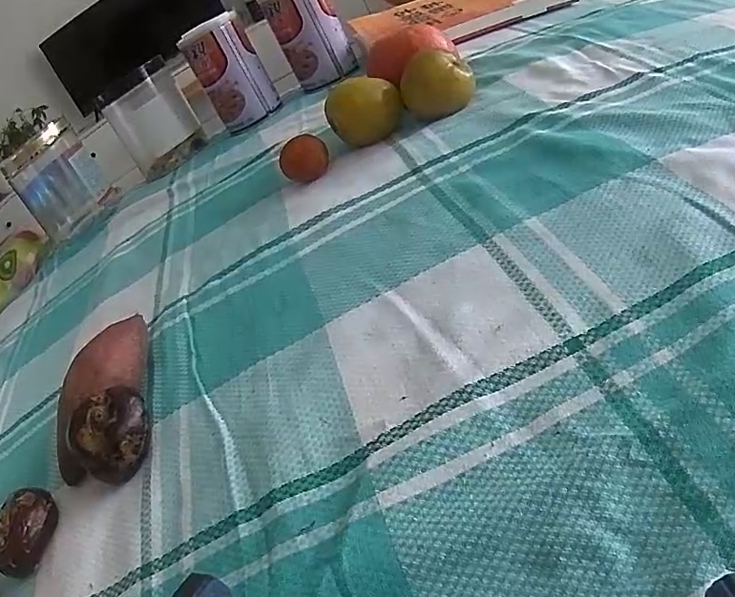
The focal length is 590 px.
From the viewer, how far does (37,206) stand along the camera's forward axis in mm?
572

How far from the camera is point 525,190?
27.2cm

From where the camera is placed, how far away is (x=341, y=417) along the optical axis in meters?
0.21

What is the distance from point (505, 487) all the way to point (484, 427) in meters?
0.02

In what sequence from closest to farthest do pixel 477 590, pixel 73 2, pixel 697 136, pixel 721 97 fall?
1. pixel 477 590
2. pixel 697 136
3. pixel 721 97
4. pixel 73 2

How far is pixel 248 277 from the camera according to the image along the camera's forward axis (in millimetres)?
321

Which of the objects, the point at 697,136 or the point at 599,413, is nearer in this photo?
the point at 599,413

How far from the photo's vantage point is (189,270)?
368 mm

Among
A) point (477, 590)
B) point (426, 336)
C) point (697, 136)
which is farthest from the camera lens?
point (697, 136)

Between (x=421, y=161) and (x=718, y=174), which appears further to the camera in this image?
(x=421, y=161)

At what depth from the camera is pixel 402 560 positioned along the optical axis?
0.500ft

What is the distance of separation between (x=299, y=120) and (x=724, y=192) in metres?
0.38

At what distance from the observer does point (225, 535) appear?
18.8 cm

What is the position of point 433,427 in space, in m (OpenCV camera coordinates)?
(0.021, 0.041, 0.184)

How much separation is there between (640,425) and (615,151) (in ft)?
0.54

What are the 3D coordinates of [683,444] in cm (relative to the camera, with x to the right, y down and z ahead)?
(8.6, 3.8, 14.0)

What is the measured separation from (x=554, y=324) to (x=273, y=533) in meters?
0.12

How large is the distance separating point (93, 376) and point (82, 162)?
39.8cm

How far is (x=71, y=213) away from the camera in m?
0.58

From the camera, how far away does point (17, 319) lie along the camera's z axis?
0.51 meters

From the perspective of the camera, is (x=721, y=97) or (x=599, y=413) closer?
(x=599, y=413)

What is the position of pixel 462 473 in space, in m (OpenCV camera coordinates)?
(0.028, 0.052, 0.168)

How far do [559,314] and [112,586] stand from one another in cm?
20.0
